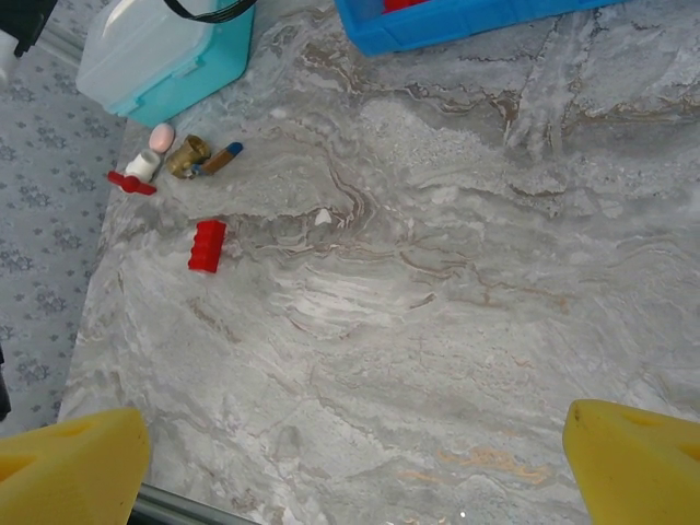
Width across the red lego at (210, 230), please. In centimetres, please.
3.5 cm
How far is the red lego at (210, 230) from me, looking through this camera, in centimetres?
51.9 cm
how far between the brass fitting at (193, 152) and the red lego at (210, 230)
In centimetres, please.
13.5 cm
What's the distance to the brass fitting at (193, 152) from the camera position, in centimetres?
58.1 cm
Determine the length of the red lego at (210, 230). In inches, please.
2.5 in
